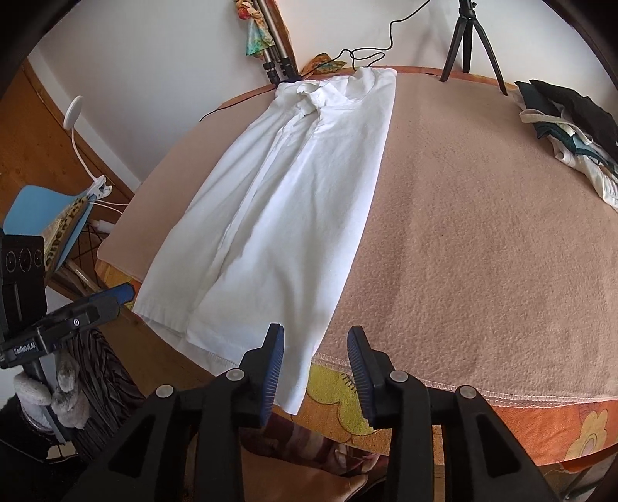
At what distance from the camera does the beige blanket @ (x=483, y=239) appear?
~0.141 metres
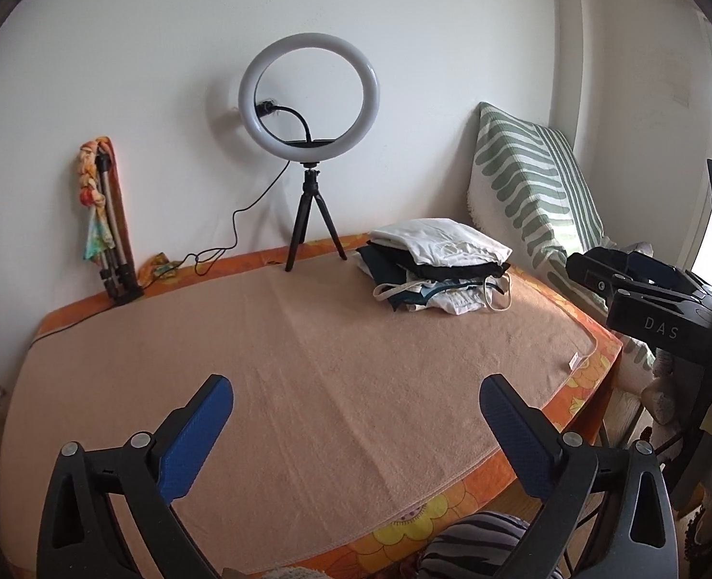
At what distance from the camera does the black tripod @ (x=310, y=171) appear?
~0.545 metres
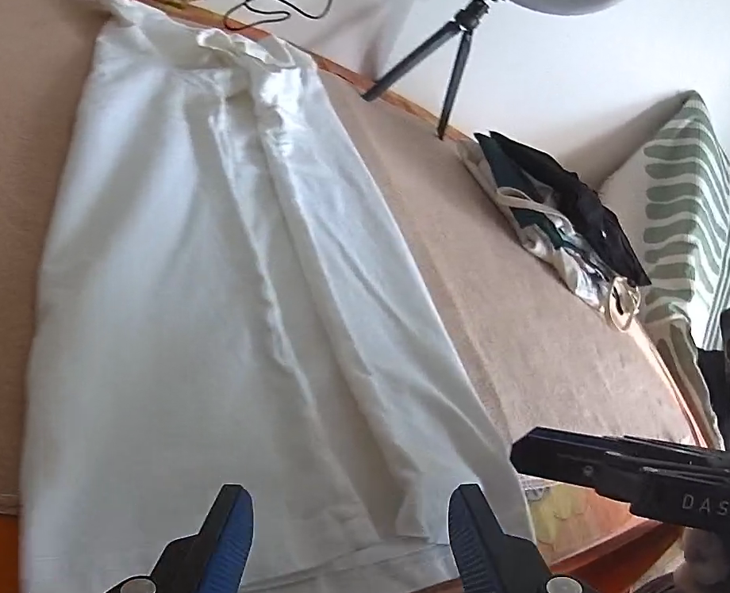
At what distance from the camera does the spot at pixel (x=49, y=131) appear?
~0.224 metres
